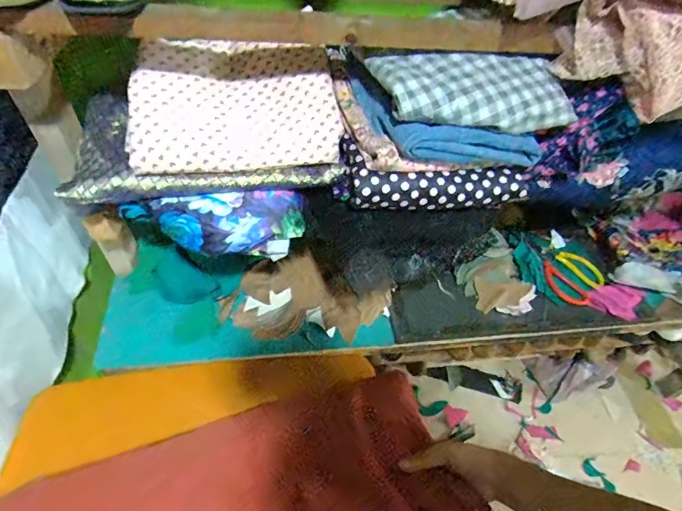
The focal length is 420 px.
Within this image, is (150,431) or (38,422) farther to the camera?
(150,431)

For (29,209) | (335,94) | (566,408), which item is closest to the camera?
(335,94)

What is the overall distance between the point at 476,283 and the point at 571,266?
8.43 inches

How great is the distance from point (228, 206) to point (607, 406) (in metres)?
1.345

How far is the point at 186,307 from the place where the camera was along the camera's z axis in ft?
2.510

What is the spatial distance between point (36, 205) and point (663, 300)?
3.815 ft

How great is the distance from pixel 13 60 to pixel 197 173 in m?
0.202

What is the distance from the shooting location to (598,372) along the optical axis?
1331 mm

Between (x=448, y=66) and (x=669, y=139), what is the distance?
0.387 meters

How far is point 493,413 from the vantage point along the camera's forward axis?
127.4cm

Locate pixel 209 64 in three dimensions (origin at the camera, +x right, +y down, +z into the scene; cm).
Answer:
(-17.0, -24.6, 54.5)

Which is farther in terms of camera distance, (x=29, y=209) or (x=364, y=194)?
(x=29, y=209)

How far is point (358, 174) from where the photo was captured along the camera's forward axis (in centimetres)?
51.0

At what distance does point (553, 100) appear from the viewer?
0.491 metres

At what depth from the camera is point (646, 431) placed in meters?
1.268

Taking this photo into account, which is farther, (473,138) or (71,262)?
(71,262)

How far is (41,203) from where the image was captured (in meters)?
0.667

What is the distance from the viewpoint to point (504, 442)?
124.4 cm

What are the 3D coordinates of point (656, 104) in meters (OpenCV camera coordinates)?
(0.349, -0.167, 0.468)

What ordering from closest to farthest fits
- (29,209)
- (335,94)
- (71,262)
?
(335,94) < (29,209) < (71,262)

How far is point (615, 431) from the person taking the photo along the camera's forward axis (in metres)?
1.253

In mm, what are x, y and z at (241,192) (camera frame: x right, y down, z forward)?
(-127, -81, 541)

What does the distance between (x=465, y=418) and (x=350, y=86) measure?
107.4cm
